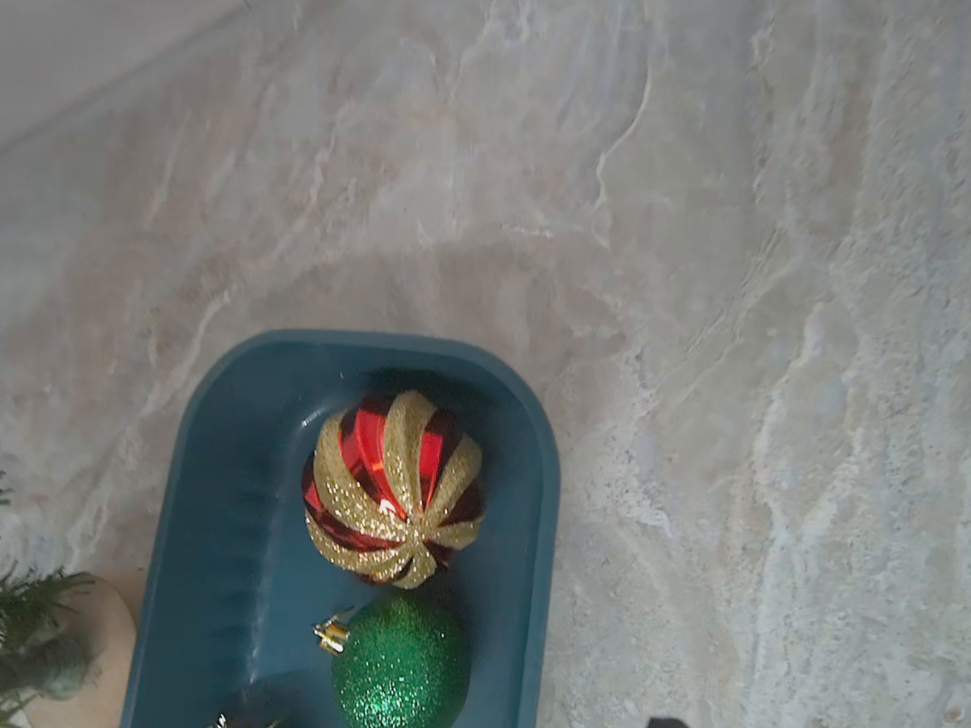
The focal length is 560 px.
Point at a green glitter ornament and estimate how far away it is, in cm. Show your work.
Pixel: (401, 669)
Edge pixels: (335, 694), (468, 650)
Apparent size = sqrt((468 - 335)**2 + (694 - 650)**2) = 140 px
Actual size ~ 5.6 cm
Distance from the camera = focal length * actual size / apparent size = 560 * 5.6 / 140 = 22.4 cm
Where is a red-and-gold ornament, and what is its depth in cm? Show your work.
Pixel: (395, 503)
Edge pixels: (304, 496), (477, 485)
Apparent size = sqrt((477 - 304)**2 + (496 - 485)**2) = 173 px
Actual size ~ 6.9 cm
Distance from the camera = focal length * actual size / apparent size = 560 * 6.9 / 173 = 22.3 cm
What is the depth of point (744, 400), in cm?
23.9
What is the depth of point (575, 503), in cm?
25.5
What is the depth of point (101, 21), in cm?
35.9
